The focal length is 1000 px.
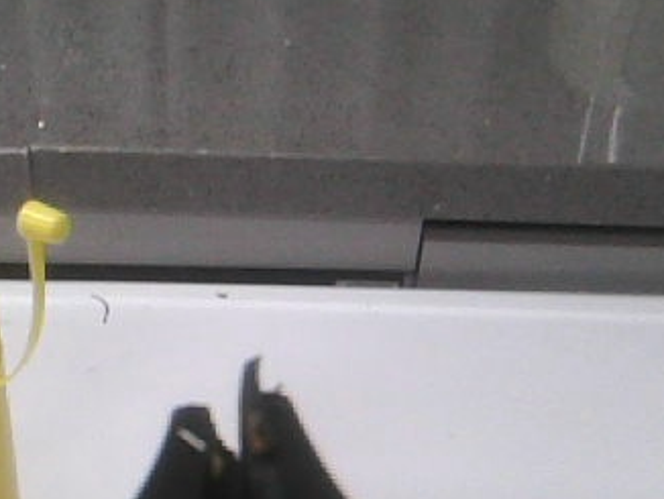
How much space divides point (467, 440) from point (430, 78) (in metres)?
0.24

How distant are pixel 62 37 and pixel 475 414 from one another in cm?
36.7

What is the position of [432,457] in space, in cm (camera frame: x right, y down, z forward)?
(4.8, 10.0, 49.9)

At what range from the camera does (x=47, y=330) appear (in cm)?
54.7

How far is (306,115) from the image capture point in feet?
1.94

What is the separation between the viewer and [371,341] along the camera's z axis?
567 mm

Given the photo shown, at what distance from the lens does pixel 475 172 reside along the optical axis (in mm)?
559

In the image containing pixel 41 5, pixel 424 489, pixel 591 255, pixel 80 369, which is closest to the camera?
pixel 424 489

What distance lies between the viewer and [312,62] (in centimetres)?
65.7

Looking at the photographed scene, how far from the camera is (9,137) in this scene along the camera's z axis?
0.54 m

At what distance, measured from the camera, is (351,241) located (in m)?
0.60

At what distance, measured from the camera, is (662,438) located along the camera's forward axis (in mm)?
527

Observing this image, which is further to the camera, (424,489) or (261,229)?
(261,229)

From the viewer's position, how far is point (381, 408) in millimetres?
523

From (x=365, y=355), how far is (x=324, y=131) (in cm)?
12.8

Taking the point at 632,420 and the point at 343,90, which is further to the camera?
the point at 343,90

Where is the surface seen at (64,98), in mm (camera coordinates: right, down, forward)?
(-160, -90, 585)

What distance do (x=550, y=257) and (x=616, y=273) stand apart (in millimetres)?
42

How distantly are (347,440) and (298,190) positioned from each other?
0.461ft

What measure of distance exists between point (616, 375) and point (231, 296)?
21.4cm

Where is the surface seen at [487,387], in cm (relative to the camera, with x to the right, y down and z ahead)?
(8.1, 7.2, 54.4)

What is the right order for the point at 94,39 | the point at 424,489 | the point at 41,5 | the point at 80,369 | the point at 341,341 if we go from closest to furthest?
the point at 424,489 → the point at 80,369 → the point at 341,341 → the point at 94,39 → the point at 41,5

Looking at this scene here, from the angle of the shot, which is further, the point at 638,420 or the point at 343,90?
the point at 343,90
